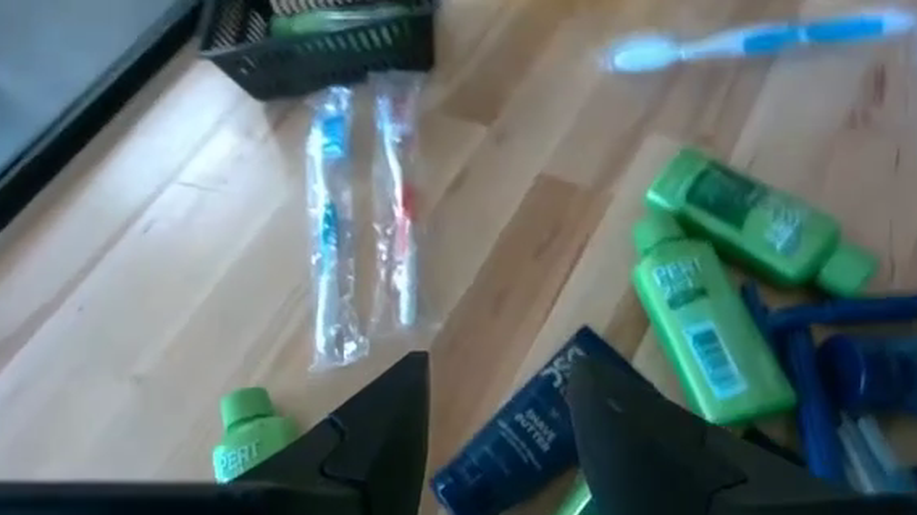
**Question:** Teleop here, how wide is the bright green little bottle at (772, 233) so I can set the jaws? (Unit: cm)
**Answer:** 3.8 cm

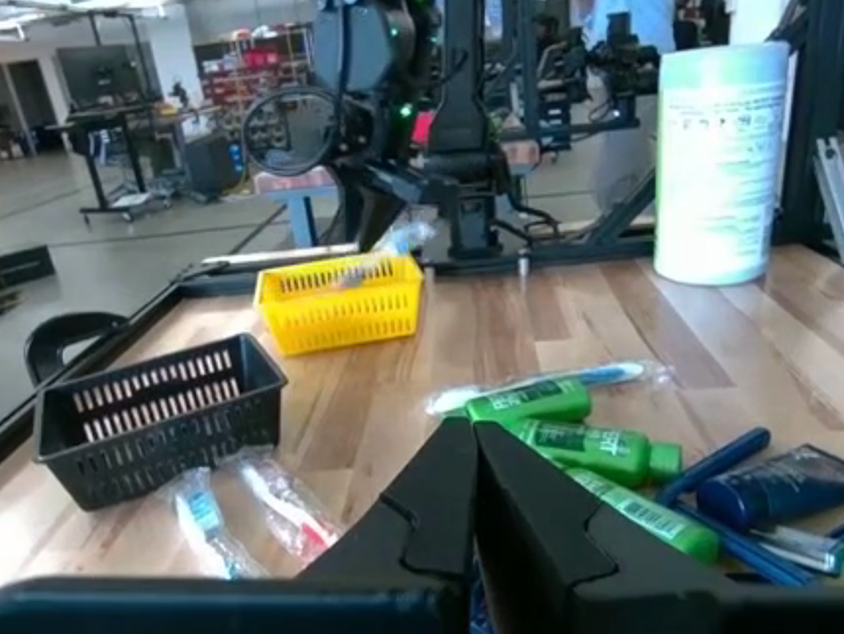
**Question:** Teleop here, how wide is the yellow tray at (322, 317) so I can set the jaws? (Unit: cm)
**Answer:** 14.4 cm

